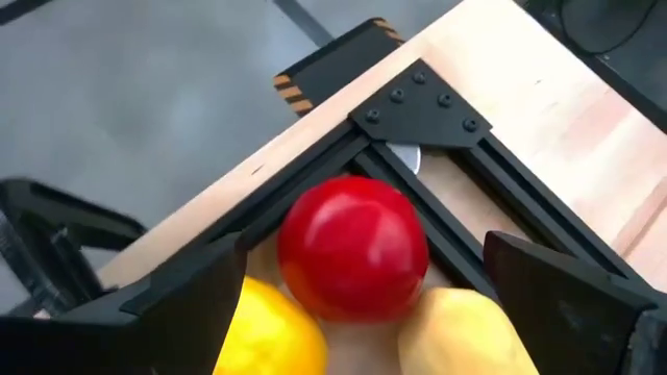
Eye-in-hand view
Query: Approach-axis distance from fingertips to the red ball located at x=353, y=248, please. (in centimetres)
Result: 2.6
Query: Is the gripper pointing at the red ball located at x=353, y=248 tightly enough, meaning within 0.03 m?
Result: yes
